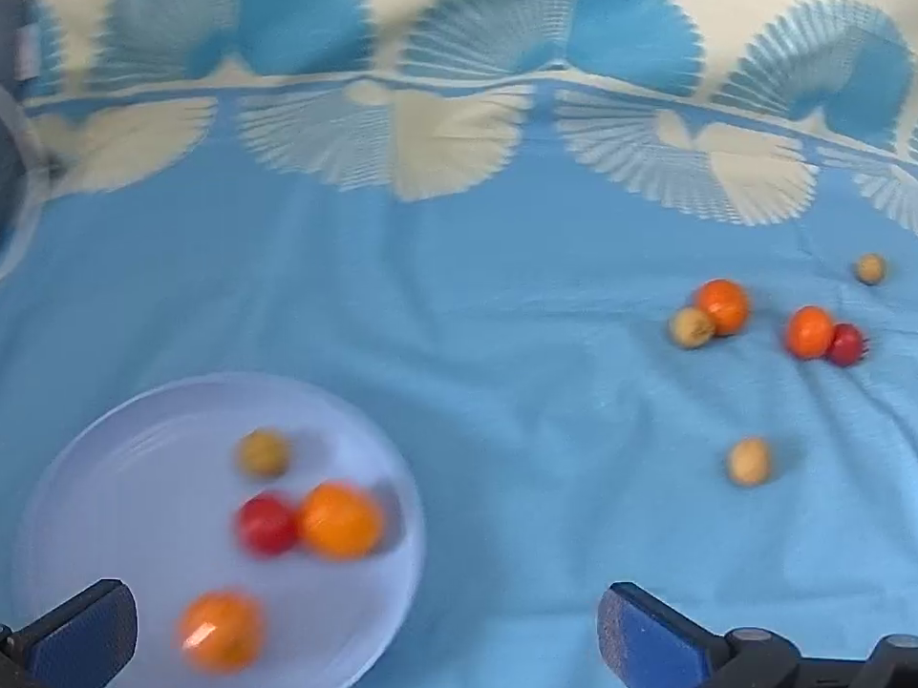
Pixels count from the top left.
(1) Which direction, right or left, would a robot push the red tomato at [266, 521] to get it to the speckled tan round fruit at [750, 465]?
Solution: right
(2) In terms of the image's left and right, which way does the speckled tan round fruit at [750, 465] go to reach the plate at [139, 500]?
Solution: left
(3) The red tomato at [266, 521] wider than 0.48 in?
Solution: Yes.
